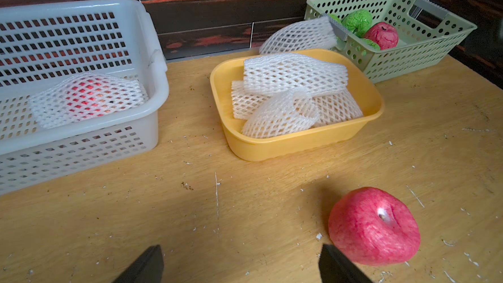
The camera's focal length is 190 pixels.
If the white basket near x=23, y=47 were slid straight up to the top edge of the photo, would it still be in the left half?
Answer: yes
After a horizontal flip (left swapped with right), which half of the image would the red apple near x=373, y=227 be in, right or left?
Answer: left
